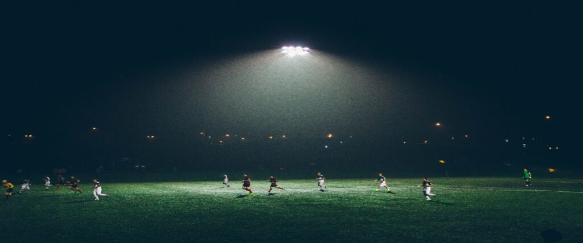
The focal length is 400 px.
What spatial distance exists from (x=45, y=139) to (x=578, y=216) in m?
84.1

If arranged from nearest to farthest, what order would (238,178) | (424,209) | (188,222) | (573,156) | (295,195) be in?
1. (188,222)
2. (424,209)
3. (295,195)
4. (238,178)
5. (573,156)

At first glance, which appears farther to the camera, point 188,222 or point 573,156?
point 573,156

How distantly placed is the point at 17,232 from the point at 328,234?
12.4 m

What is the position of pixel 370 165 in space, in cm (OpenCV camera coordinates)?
(1415, 791, 7150)

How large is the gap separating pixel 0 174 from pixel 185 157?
27.7 meters

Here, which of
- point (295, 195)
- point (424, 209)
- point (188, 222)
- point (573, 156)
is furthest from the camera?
point (573, 156)

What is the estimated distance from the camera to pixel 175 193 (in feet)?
105

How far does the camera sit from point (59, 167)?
6038cm

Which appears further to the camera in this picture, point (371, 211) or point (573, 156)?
point (573, 156)

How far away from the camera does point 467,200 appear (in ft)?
85.6

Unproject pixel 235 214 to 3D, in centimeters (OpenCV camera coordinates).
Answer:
(-280, 471, 2023)

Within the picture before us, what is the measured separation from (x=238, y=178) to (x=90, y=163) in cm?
2720

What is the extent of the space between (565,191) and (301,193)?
69.4ft

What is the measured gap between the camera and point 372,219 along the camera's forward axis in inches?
733

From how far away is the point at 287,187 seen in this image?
37.9 metres

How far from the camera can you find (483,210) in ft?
70.2

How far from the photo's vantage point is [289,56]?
39.6 metres

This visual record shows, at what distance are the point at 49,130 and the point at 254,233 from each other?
77.0m

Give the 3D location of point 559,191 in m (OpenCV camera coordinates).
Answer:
(21.50, 5.62, 32.22)

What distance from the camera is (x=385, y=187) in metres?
33.5

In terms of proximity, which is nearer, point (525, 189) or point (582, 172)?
point (525, 189)

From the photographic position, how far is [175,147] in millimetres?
76812
